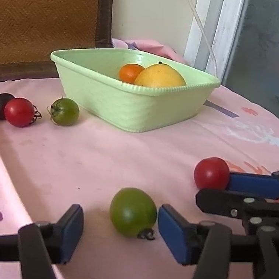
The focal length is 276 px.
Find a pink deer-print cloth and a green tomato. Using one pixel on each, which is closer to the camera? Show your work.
Pink deer-print cloth: at (51, 159), depth ~ 22.1 cm
Green tomato: at (133, 217), depth ~ 15.2 cm
Comparison: 15.2 < 22.1
Closer: green tomato
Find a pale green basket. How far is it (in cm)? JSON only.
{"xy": [136, 107], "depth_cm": 25.9}
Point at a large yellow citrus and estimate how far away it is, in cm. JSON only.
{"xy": [159, 75], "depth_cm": 30.0}
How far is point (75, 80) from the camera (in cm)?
30.1
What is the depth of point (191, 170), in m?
0.243
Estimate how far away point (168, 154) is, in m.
0.259
